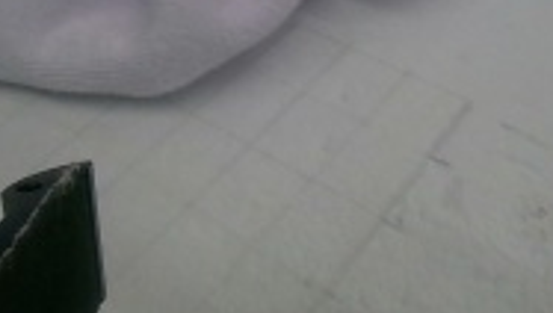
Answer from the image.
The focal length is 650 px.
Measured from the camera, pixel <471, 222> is 151 mm away.
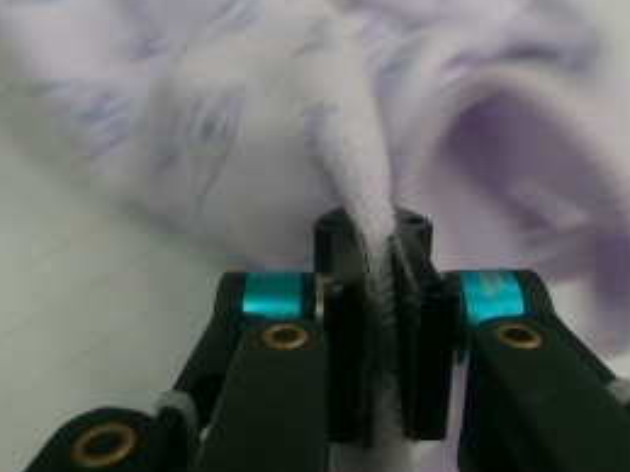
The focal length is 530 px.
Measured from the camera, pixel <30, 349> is 156 mm away.
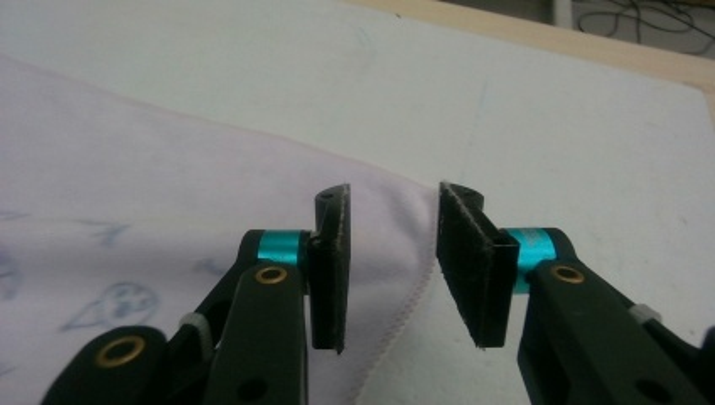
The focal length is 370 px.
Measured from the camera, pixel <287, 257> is 76 mm away.
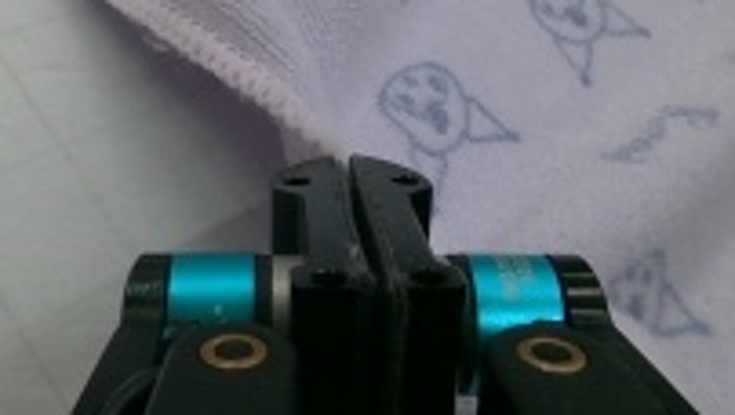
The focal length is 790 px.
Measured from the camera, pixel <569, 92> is 166 mm away.
